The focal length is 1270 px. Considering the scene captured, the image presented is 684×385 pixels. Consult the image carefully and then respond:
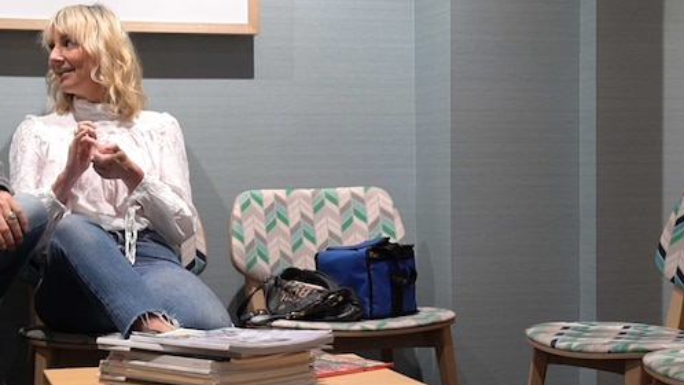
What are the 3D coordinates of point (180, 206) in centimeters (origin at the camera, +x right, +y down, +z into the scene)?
(-40, 4, 313)

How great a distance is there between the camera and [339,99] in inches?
150

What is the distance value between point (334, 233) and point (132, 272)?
3.06 feet

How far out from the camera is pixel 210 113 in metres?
3.71

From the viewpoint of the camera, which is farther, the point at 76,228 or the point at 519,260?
the point at 519,260

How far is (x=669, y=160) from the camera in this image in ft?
12.2

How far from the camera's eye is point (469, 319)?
3.61 meters

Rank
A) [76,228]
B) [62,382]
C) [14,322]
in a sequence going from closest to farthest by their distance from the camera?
[62,382], [76,228], [14,322]

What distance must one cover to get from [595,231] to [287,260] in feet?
2.90

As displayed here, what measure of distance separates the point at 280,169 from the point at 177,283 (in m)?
0.86

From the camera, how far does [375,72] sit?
12.6 ft

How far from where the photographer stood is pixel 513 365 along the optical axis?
3.65 metres

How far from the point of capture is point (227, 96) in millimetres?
3723

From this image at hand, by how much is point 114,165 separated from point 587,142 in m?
1.41

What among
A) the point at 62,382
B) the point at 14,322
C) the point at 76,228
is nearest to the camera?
the point at 62,382

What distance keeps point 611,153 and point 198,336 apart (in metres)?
2.01

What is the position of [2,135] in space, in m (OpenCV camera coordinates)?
(-0.95, -0.16, 3.53)

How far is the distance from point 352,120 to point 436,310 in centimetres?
75

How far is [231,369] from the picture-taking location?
1.81 m

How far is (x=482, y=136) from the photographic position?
11.9 ft

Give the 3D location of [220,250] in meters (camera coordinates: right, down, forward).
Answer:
(-0.36, 0.17, 3.72)

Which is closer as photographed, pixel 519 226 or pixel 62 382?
pixel 62 382
